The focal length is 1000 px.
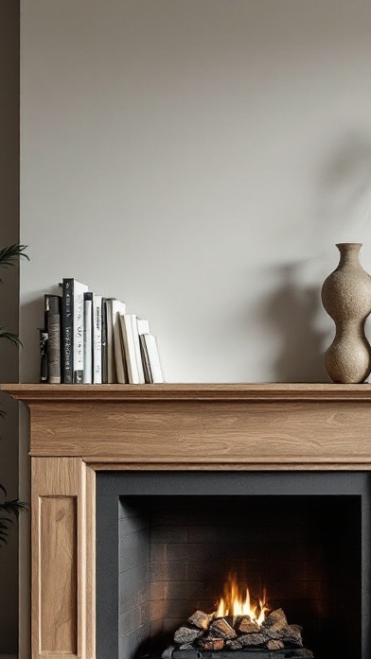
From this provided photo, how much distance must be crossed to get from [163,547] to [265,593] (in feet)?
1.46

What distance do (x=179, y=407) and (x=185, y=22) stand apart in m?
1.39

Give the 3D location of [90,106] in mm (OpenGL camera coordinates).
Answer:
(-340, 799, -3638)

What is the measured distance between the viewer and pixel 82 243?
360 cm

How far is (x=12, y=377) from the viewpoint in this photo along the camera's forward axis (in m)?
4.00

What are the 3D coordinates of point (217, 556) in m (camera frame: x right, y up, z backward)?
(0.12, -0.90, -3.90)

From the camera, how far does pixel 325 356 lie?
348cm

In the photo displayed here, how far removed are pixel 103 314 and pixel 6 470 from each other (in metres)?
0.89

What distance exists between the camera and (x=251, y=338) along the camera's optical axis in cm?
356

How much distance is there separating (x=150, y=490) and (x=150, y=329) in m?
0.57

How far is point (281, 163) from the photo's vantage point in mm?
3607

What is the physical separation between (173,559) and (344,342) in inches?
45.2

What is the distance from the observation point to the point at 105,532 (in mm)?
3446

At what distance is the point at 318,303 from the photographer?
140 inches

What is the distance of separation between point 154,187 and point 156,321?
482mm

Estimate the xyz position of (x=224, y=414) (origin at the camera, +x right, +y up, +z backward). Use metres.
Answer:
(0.13, -0.29, -3.40)

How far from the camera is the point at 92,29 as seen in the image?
3.65 m

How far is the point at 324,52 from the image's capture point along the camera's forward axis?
3617mm
